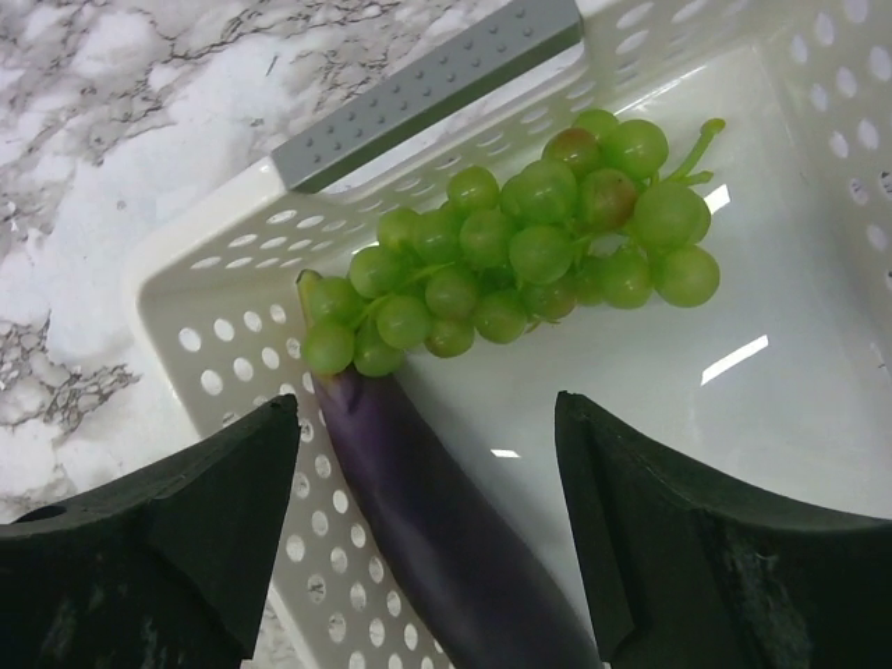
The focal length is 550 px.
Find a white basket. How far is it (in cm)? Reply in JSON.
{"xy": [795, 331], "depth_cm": 18.8}
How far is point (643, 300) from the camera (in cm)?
17.1
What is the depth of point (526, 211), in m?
0.163
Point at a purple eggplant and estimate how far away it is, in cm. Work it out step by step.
Pixel: (471, 579)
Edges: (392, 569), (487, 502)
Size in pixels = √((487 - 392)² + (569 - 502)²) = 116 px
Physical size ≈ 4.2 cm
Depth = focal length · physical size / size in pixels = 550 · 4.2 / 116 = 19.9 cm
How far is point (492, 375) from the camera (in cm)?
21.8
